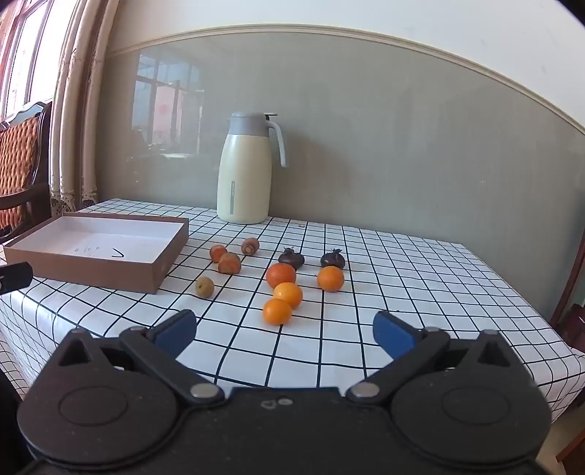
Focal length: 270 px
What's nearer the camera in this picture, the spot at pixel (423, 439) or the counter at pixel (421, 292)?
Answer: Depth-wise, of the spot at pixel (423, 439) and the counter at pixel (421, 292), the nearer is the spot at pixel (423, 439).
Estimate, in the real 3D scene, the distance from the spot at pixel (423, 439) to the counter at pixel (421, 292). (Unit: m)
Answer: Between the spot at pixel (423, 439) and the counter at pixel (421, 292), the distance is 0.43 m.
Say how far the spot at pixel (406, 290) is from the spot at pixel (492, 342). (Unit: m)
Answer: A straight line from the spot at pixel (406, 290) to the spot at pixel (492, 342) would be 0.38 m long.
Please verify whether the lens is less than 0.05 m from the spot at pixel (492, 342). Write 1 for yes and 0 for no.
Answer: 0
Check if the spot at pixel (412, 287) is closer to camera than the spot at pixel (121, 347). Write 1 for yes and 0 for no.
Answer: 0
